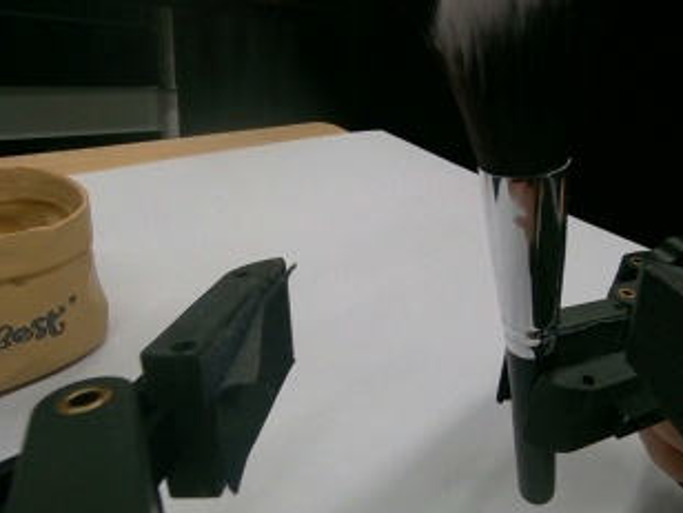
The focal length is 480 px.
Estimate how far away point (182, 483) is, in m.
0.07
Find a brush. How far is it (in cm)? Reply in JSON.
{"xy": [524, 256], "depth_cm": 9.0}
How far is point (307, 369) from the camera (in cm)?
25.9
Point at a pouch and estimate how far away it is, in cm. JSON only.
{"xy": [12, 289], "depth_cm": 18.8}
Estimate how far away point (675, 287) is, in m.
0.08
